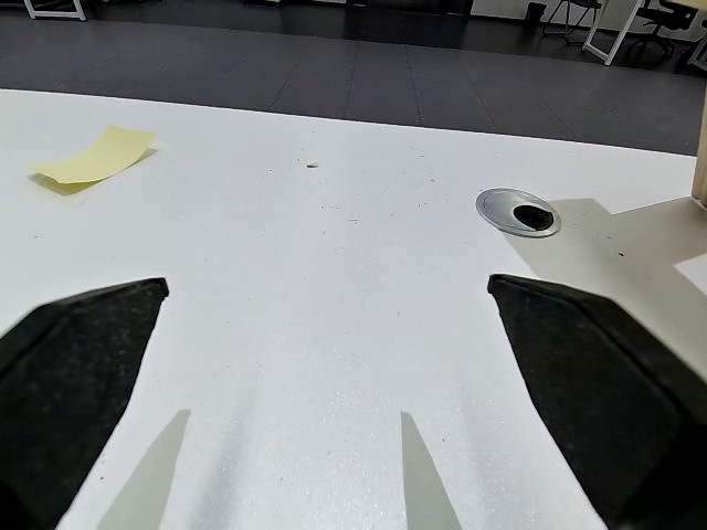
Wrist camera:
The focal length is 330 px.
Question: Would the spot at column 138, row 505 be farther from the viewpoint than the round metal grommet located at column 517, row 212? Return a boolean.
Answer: False

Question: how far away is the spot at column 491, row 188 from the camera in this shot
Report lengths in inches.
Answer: 11.1

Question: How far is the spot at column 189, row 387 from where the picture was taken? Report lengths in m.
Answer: 0.146

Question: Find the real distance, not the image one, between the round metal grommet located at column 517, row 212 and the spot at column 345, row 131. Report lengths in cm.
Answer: 18.3

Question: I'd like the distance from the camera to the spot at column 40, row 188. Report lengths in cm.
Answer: 24.1

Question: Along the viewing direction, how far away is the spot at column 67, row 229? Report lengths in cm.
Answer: 21.3

